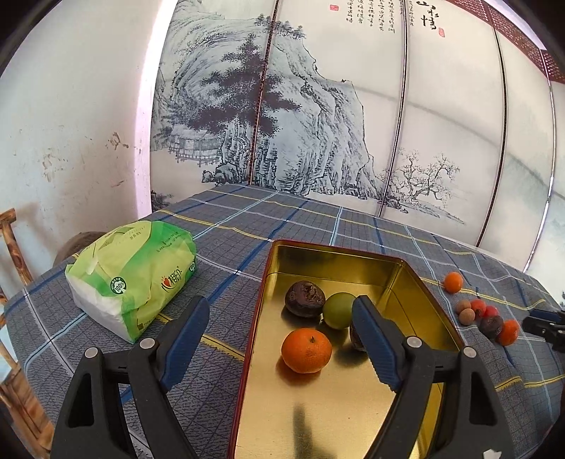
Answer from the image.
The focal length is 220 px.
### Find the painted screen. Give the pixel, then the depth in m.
column 353, row 123, 0.63m

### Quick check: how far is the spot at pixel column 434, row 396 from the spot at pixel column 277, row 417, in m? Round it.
0.14m

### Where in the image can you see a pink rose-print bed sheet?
not in this picture

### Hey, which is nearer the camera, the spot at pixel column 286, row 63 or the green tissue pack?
the green tissue pack

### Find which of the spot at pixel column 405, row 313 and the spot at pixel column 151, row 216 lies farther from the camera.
the spot at pixel column 151, row 216

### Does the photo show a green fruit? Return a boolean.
true

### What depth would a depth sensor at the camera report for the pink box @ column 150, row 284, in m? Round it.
no pink box in this image

